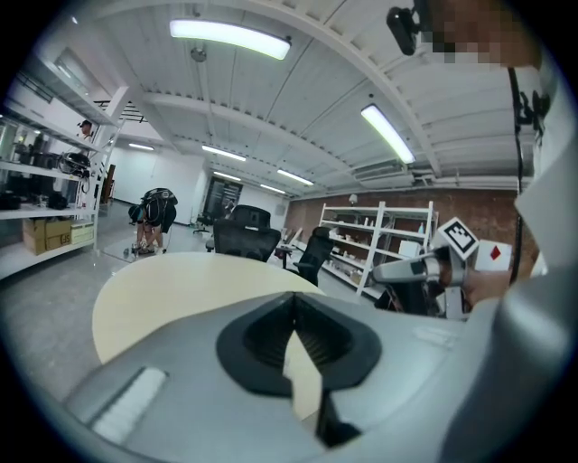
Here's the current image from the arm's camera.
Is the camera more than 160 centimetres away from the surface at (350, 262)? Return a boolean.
True

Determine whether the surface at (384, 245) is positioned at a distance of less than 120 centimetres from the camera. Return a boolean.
False

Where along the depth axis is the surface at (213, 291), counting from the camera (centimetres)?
Around 46.5 centimetres

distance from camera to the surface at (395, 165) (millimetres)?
Around 1847 millimetres

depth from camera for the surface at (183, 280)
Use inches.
Around 17.8 inches

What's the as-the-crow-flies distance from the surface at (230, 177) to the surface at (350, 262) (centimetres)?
Around 458.5 centimetres

